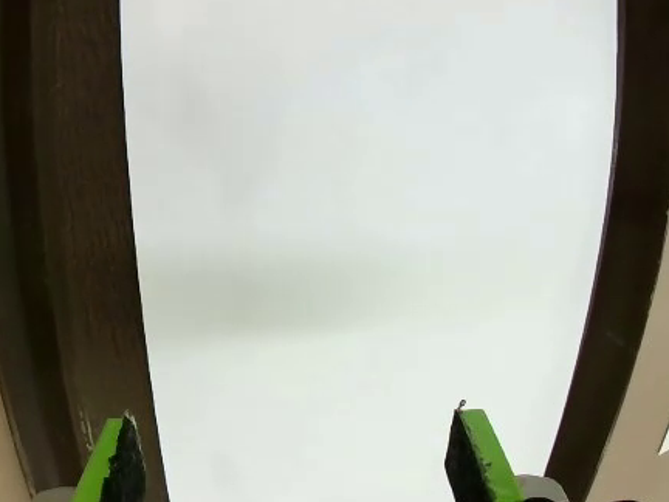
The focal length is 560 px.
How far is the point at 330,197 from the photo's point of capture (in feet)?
0.676

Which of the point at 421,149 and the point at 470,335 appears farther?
the point at 470,335

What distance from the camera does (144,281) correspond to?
0.195 m

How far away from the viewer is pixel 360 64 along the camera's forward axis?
19.3 cm

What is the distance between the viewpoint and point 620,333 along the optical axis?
26.2 cm

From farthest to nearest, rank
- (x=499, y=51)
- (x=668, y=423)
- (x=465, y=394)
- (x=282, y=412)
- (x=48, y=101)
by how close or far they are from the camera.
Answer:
(x=668, y=423)
(x=465, y=394)
(x=282, y=412)
(x=499, y=51)
(x=48, y=101)

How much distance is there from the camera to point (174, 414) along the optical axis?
21.5 centimetres

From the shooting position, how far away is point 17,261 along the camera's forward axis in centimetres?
17.0

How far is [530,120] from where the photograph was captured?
0.729 feet

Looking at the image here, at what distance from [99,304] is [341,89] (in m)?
0.118

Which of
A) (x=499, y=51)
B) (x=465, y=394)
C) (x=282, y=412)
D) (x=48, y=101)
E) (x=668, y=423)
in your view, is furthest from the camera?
(x=668, y=423)

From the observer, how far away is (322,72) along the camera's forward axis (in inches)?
7.50

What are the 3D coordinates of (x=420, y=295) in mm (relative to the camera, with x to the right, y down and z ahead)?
(36, 18, 232)

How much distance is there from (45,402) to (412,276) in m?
0.154

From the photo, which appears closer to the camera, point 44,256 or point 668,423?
point 44,256

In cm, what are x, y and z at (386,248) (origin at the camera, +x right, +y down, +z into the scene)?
(2.0, -0.1, 22.0)

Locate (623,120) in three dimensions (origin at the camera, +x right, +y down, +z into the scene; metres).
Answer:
(0.138, -0.061, 0.237)

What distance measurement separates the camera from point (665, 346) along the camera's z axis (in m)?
0.311

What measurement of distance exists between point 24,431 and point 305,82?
0.162 meters

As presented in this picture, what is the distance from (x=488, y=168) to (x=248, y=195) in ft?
0.324

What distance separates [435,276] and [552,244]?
62 millimetres

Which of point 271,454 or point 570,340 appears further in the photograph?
point 570,340

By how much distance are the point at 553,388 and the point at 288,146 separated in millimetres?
192
